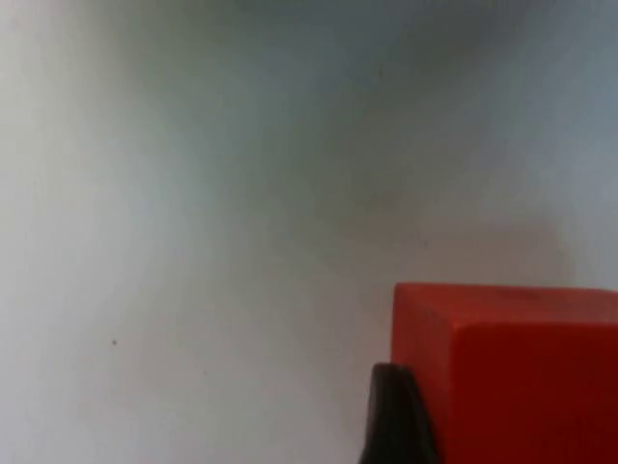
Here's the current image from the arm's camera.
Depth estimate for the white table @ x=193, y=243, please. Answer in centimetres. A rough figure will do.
13

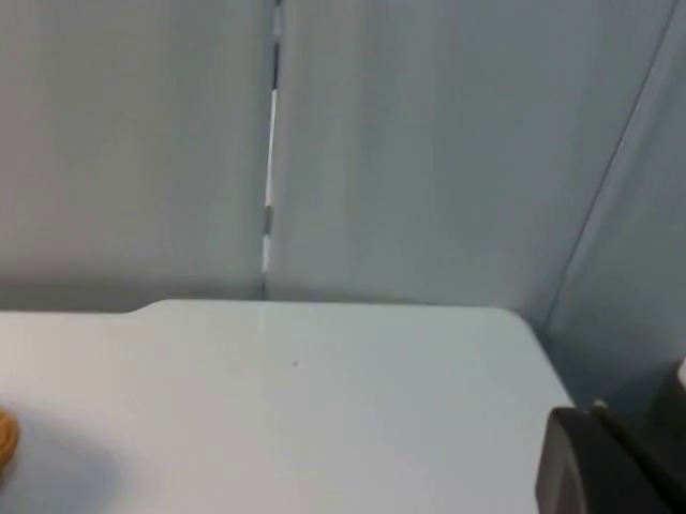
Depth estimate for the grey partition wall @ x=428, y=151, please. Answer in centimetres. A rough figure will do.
77

